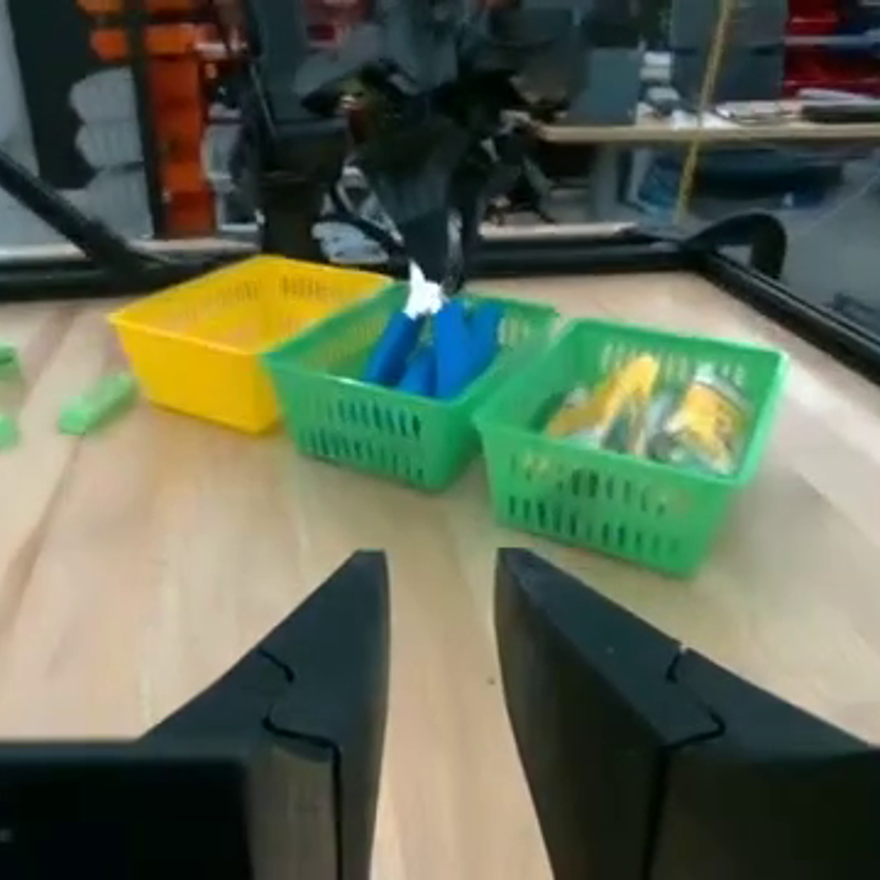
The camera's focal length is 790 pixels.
right shift needed to reach the end green basket at pixel 622,504? (yes/no)

Yes.

Distance the end effector must still advance to come level with the end green basket at pixel 622,504? A rough figure will do.

0.20 m.

